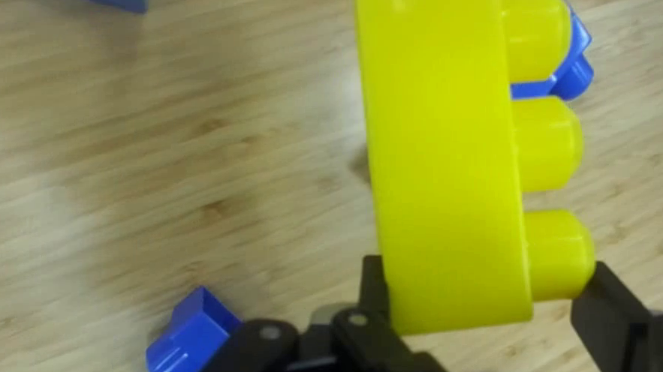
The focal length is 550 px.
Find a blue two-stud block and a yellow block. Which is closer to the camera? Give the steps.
Blue two-stud block: pixel (571, 79), depth ≈ 28.5 cm
Yellow block: pixel (461, 35), depth ≈ 13.0 cm
Depths: 13.0 < 28.5
Closer to the camera: yellow block
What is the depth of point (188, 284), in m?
0.25
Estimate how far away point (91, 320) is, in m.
0.24
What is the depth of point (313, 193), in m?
0.27
